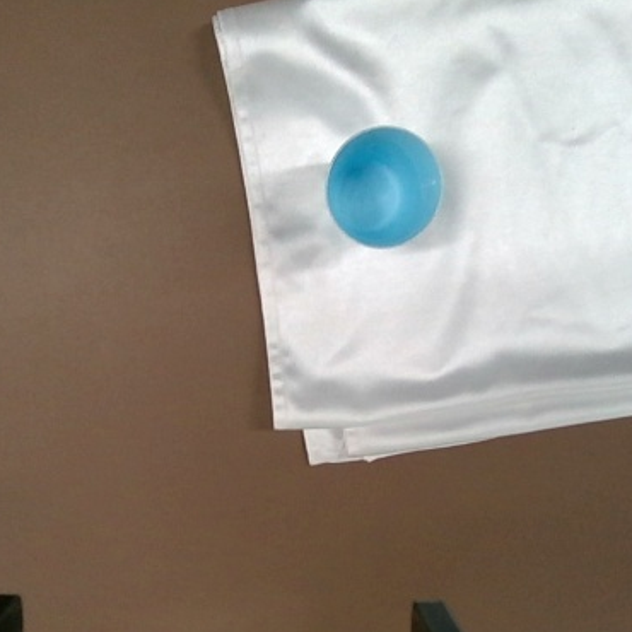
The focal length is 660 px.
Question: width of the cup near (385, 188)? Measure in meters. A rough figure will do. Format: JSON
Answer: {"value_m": 0.07}

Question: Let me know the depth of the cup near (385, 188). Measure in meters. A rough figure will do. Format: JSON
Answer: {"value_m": 0.42}

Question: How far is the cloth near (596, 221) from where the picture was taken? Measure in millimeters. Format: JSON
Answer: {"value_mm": 503}

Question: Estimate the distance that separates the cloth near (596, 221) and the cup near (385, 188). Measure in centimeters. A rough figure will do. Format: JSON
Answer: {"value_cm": 20}

